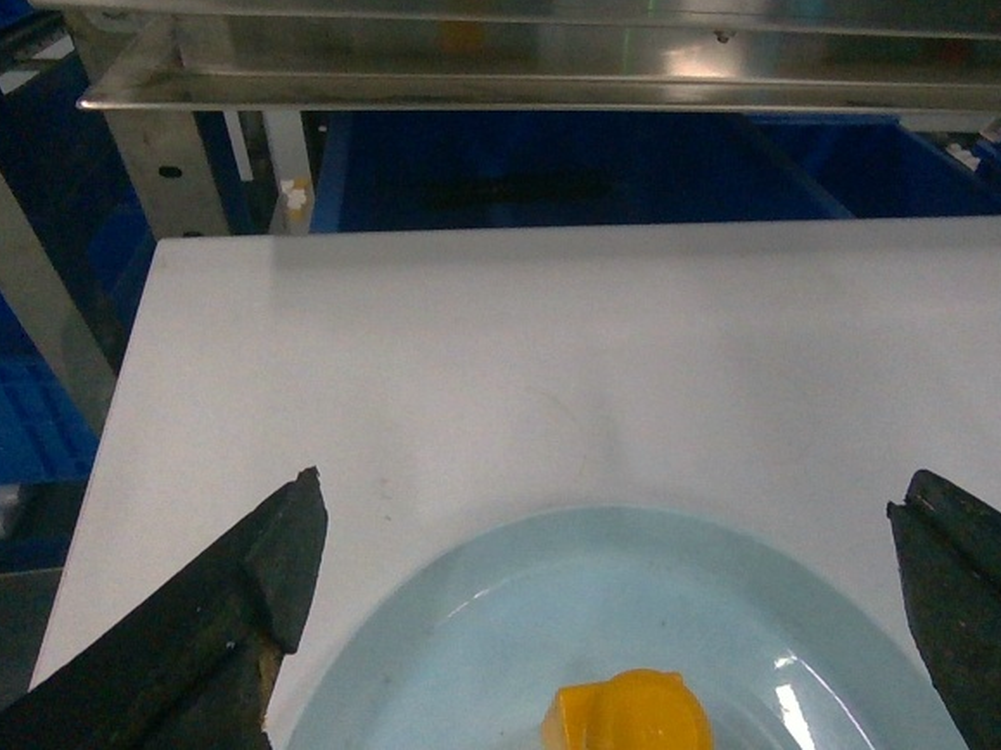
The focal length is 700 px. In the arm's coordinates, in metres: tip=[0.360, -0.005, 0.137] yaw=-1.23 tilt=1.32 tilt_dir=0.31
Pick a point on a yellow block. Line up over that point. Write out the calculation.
Yellow block: pixel (631, 712)
Where the gripper would land: (553, 698)
Gap right in the image ≈ 0.014 m
Gap up in the image ≈ -0.007 m
Image right, in the arm's axes = (cos(yaw), sin(yaw)) = (cos(-1.23), sin(-1.23)) = (0.334, -0.942)
Image up, in the arm's axes = (-sin(yaw), cos(yaw)) = (0.942, 0.334)
Move = gap right × image right + gap up × image up = 0.014 × (0.334, -0.942) + (-0.007) × (0.942, 0.334) = (-0.002, -0.016) m
New position = tip + move = (0.360, -0.005) + (-0.002, -0.016) = (0.358, -0.021) m
Distance to move = √((-0.002)² + (-0.016)²) = 0.016 m
Lined up before the move (within 0.02 m)? 0.016 < 0.02, so yes
